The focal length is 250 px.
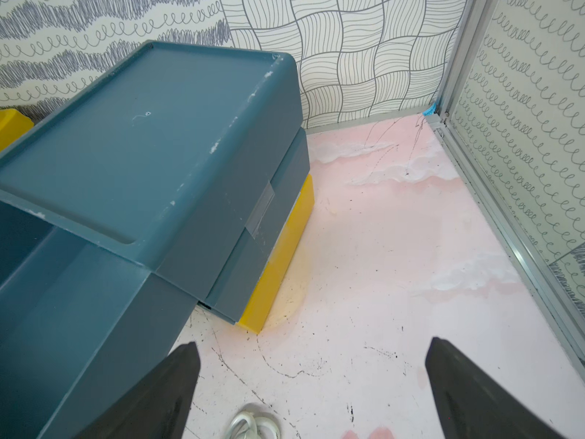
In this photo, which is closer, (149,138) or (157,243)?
(157,243)

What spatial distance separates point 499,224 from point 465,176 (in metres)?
0.095

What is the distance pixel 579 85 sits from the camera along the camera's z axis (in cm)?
26.1

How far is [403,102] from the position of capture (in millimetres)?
509

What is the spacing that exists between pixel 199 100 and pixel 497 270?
0.399 m

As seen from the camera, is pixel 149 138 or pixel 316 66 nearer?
pixel 149 138

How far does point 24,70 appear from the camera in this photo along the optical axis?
16.11 inches

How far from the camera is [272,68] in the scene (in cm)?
21.1

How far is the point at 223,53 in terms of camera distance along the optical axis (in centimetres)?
24.4

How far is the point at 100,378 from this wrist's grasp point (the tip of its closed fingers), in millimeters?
116

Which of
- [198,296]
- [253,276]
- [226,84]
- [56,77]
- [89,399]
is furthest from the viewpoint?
[56,77]

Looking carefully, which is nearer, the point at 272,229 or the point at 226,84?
the point at 226,84

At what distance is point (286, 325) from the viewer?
0.326m

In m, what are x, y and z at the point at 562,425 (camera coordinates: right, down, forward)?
(0.270, 0.192, 0.230)

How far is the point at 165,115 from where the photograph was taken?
207 mm

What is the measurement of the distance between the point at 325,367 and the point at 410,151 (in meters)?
0.363

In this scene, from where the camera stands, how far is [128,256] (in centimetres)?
13.8

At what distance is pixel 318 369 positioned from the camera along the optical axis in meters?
0.294

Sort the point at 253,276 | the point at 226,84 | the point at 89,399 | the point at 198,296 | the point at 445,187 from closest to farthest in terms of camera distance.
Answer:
1. the point at 89,399
2. the point at 198,296
3. the point at 226,84
4. the point at 253,276
5. the point at 445,187

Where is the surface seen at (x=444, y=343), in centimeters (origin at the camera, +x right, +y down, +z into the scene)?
(5.5, 4.1, 8.5)

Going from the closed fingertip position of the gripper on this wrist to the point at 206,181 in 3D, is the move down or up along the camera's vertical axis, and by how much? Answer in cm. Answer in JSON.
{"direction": "up", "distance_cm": 7.2}

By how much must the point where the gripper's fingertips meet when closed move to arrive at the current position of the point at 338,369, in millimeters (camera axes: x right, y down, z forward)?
(48, 116, 194)

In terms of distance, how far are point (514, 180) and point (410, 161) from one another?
0.547 ft

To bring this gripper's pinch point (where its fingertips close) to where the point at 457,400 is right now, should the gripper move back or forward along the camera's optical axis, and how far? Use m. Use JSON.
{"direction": "back", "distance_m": 0.020}

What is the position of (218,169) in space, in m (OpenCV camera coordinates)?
(-0.049, -0.032, 0.169)

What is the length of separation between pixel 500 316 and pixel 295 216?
0.280m

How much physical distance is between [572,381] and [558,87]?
0.322 m
